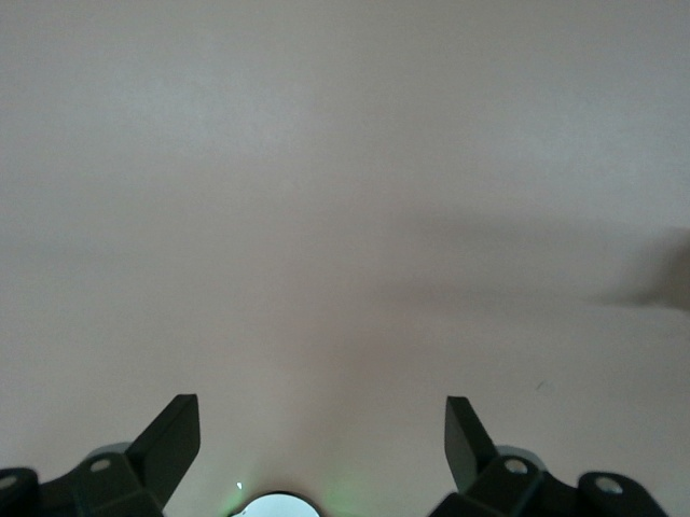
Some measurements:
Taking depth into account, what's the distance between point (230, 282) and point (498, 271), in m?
0.396 m.
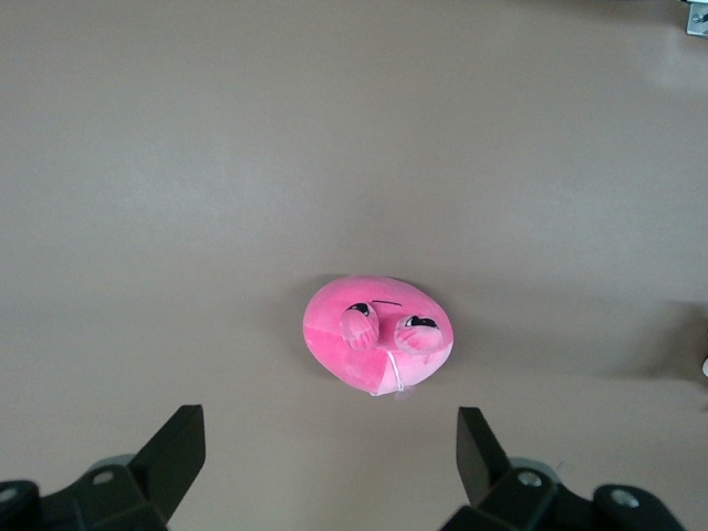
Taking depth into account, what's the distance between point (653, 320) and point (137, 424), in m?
0.791 m.
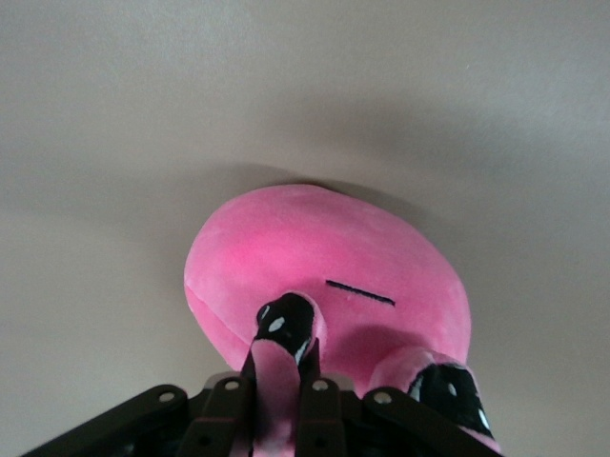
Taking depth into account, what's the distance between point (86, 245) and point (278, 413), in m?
0.266 m.
